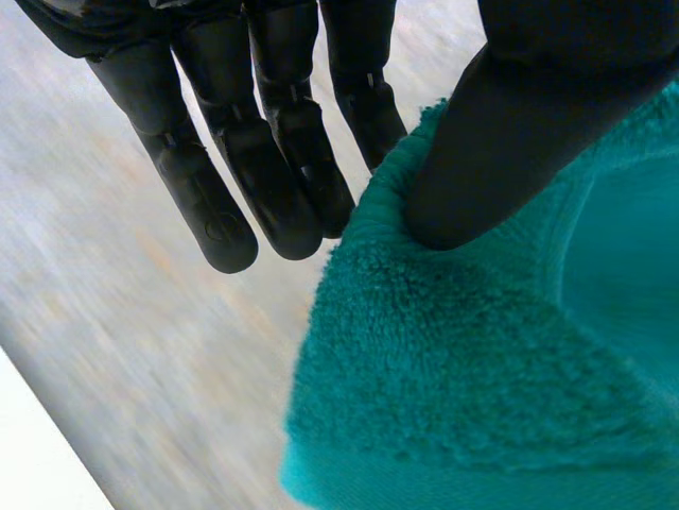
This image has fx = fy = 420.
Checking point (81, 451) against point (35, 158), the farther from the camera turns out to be point (35, 158).
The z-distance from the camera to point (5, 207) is 58.7 cm.
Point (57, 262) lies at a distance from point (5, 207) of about 11.9 cm.
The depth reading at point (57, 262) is 56.8 cm.
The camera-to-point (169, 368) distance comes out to 53.3 cm.
